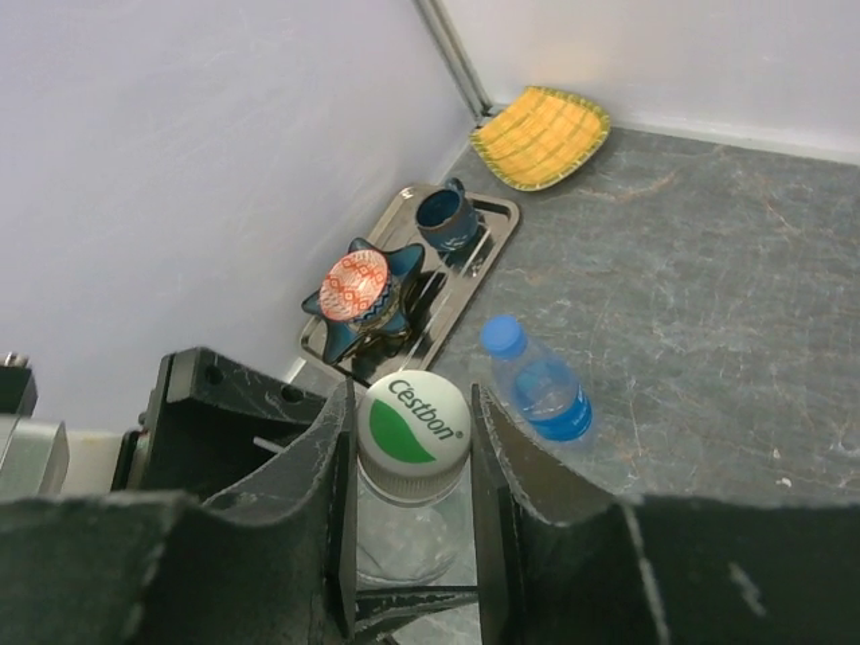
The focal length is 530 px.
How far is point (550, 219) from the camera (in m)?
0.73
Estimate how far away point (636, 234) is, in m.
0.65
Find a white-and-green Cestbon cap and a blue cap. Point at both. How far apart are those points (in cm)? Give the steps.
White-and-green Cestbon cap: at (413, 413), depth ~ 12.3 cm
Blue cap: at (503, 335), depth ~ 40.7 cm
Offset across the image ~ 6.3 cm
Depth offset = 40.7 - 12.3 = 28.4 cm
Distance = sqrt(offset across the image**2 + depth offset**2) = sqrt(6.3**2 + 28.4**2) = 29.1 cm
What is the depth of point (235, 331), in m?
0.80
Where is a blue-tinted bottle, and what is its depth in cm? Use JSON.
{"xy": [535, 382], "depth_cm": 44.1}
